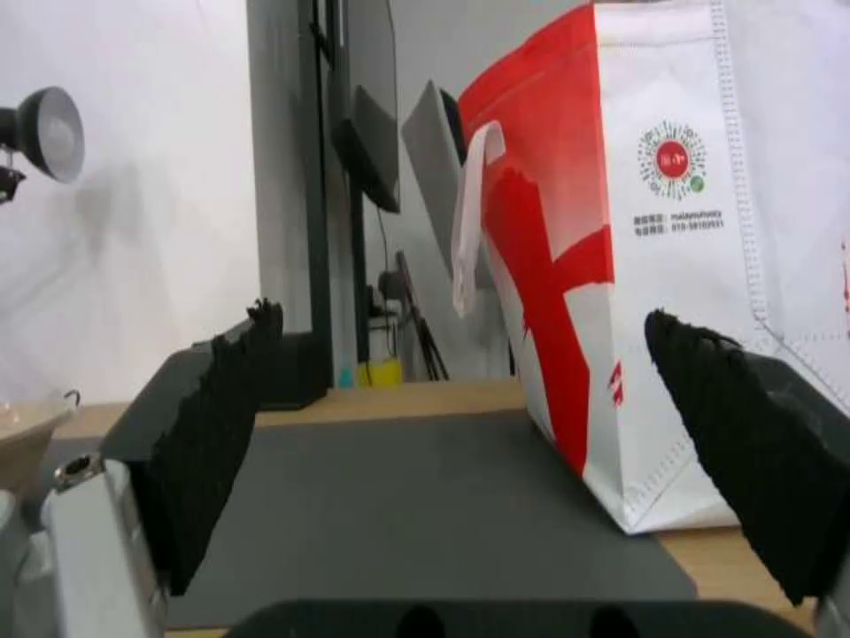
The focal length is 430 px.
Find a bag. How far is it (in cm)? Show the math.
Pixel: (606, 187)
Edge pixels: (454, 296), (759, 248)
Apparent span = sqrt((759 - 454)**2 + (296 - 248)**2) = 309 px
Physical span ~ 23.3 cm
Distance = focal length * physical span / apparent span = 430 * 23.3 / 309 = 32.4 cm
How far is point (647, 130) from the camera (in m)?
0.294
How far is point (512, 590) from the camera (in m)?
0.245
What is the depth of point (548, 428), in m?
0.379
